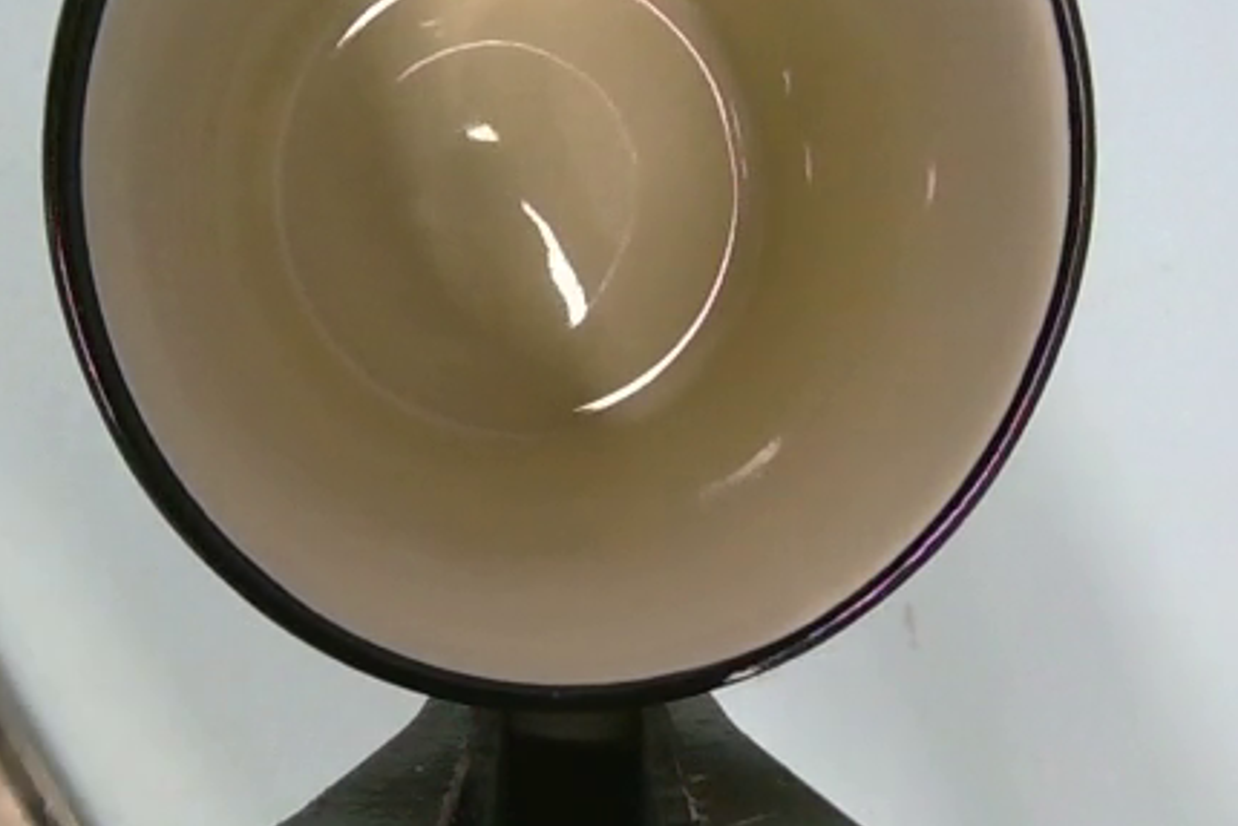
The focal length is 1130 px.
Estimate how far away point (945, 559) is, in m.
0.300
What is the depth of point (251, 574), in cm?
9.7
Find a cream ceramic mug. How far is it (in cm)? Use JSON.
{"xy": [568, 220], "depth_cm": 14.1}
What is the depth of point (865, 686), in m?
0.308
